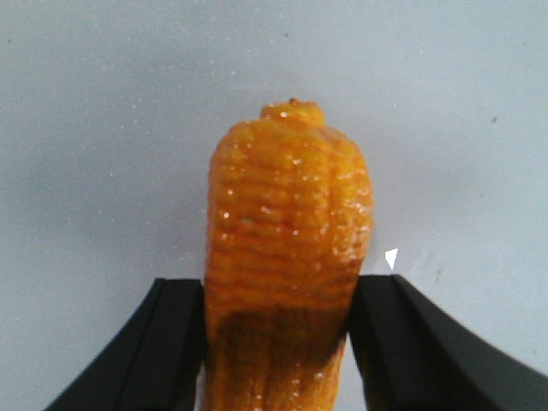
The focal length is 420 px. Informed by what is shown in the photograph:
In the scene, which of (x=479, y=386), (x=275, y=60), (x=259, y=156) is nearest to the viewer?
(x=479, y=386)

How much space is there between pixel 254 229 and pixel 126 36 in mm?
81

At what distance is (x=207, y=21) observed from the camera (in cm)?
13.4

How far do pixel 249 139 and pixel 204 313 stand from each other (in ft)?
0.148

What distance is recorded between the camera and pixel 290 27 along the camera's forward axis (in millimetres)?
133

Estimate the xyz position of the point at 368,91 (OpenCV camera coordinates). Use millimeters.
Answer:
(31, -34, 136)

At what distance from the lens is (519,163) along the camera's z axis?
140 millimetres

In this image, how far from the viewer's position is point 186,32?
0.134 meters

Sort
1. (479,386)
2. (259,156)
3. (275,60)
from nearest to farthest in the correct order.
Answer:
(479,386)
(259,156)
(275,60)

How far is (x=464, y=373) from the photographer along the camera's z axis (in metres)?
0.072

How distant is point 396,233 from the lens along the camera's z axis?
0.478 ft

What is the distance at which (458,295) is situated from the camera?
150 millimetres

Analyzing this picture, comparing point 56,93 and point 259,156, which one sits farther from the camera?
point 56,93

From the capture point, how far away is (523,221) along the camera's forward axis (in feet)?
0.472

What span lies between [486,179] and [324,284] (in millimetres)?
76

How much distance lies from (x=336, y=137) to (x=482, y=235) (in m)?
0.074

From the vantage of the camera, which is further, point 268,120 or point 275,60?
point 275,60

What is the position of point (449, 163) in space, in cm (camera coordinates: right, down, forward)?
(5.9, -1.1, 14.0)

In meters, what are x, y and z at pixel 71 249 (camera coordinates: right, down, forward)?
(-0.070, 0.019, 0.150)

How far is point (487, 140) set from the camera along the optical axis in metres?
0.139

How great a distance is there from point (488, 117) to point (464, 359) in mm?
89

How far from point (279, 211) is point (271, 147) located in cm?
1.5
